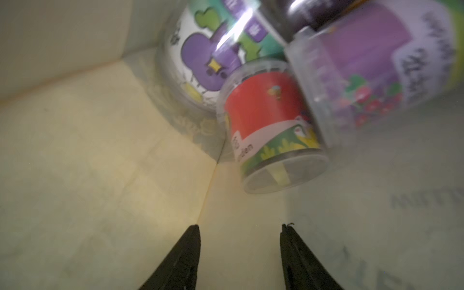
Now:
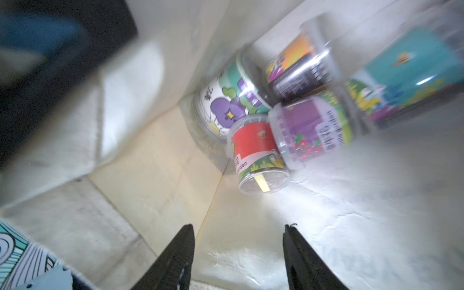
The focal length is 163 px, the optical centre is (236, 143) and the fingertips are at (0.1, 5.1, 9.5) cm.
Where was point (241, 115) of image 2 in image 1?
[233, 63]
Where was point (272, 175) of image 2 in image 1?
[300, 163]
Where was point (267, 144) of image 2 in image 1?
[285, 109]
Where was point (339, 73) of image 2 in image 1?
out of view
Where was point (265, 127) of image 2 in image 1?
[279, 79]
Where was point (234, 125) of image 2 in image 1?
[225, 84]
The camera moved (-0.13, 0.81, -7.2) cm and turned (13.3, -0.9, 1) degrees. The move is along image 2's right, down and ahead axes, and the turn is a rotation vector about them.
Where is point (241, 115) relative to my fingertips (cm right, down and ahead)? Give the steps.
Same point in image 1: (233, 63)
Lens distortion: small
Corrected for the turn = (233, 63) rotated by (-13.3, 0.9, -1) degrees = (235, 106)
Shift in y = 106 - 115 = -9 px, too small to triangulate
Depth ≈ 18.4 cm
Right of the camera ≈ 0.6 cm
Down from the camera ≈ -3.0 cm
Offset = (right, down, depth) - fingertips = (0.6, -3.0, 18.4) - (0.1, 5.1, 9.5) = (0.5, -8.1, 8.9) cm
Between the fingers? no
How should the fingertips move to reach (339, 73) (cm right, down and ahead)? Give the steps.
Same point in image 1: out of view, so can't triangulate
Depth ≈ 14.9 cm
Right of the camera ≈ 9.4 cm
Down from the camera ≈ -5.9 cm
Offset = (right, down, depth) - fingertips = (9.4, -5.9, 14.9) - (0.1, 5.1, 9.5) = (9.3, -11.0, 5.4) cm
Between the fingers? no
